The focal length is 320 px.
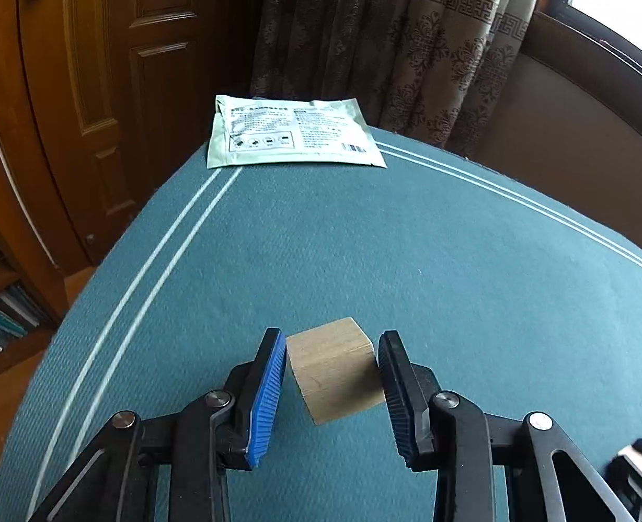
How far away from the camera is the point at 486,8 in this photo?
388 mm

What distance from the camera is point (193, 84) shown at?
765mm

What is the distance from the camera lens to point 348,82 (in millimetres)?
668

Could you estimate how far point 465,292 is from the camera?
0.191 metres

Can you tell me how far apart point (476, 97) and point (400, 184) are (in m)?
0.510

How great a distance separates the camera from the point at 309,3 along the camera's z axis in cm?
55.0

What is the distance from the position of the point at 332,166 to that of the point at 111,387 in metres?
0.216

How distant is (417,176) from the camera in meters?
0.260

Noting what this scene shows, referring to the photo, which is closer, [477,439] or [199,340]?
[477,439]

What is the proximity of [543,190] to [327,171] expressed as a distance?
2.002 ft

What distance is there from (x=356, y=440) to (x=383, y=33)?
72.1 centimetres

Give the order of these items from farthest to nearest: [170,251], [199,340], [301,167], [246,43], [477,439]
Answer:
[246,43], [301,167], [170,251], [199,340], [477,439]

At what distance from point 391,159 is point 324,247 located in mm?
125

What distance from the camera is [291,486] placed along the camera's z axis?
0.371 feet

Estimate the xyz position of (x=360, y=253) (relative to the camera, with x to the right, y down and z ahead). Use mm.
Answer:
(24, -5, 198)

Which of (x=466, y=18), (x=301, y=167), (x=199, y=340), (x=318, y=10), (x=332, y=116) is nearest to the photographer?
(x=199, y=340)

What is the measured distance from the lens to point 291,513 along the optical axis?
0.105 m

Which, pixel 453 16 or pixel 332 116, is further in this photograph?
pixel 453 16

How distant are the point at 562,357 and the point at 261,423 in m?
0.205

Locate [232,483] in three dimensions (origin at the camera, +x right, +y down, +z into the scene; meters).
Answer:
(-0.038, 0.095, 0.110)

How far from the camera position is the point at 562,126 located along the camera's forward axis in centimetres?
48.7

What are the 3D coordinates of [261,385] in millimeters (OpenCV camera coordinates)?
(-17, 34, 83)

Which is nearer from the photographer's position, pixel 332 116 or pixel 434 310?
pixel 434 310
